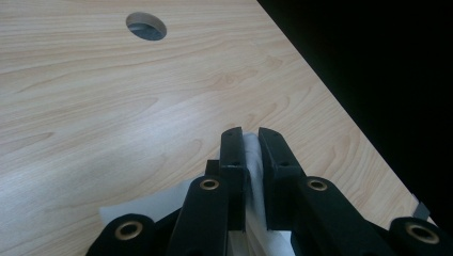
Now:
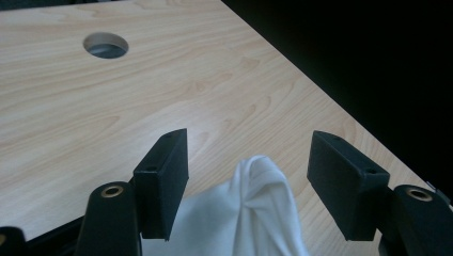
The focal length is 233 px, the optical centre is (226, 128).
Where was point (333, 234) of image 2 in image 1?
hidden
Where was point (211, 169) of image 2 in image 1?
hidden
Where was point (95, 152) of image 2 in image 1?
[137, 128]
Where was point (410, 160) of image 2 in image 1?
[401, 172]
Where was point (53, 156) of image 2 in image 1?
[102, 127]
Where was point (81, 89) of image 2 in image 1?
[125, 67]
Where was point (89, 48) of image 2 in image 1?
[128, 26]
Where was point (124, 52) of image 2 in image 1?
[163, 36]
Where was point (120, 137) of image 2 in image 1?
[158, 117]
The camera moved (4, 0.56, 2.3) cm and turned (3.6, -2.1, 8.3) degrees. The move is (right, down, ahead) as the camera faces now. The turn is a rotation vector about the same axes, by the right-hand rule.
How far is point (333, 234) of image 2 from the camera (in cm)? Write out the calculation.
Match in image 1: hidden, so can't triangulate
Estimated depth ≈ 23.3 cm
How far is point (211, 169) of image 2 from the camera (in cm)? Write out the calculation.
Match in image 1: hidden, so can't triangulate
Estimated depth ≈ 23.1 cm
